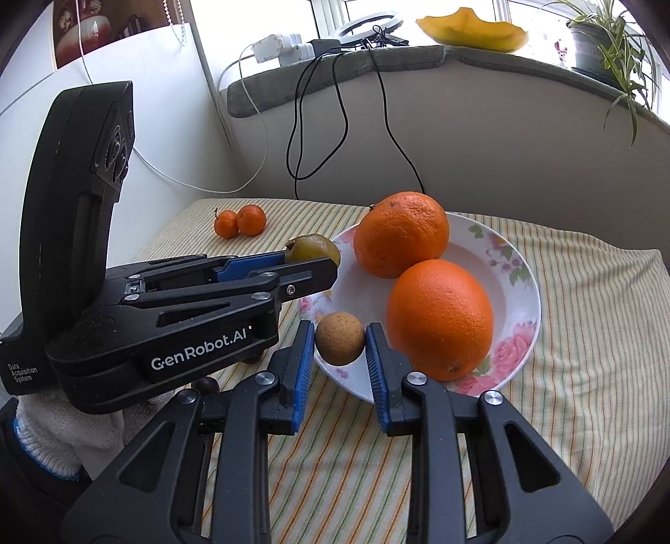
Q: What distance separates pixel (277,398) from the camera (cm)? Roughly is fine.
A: 7 cm
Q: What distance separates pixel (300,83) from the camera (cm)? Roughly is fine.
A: 35 cm
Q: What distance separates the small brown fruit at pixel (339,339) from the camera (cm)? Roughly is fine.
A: 11 cm
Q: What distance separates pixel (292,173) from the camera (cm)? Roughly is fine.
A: 49 cm
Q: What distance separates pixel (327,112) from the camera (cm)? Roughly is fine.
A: 38 cm
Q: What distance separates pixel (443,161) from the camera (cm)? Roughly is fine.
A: 37 cm
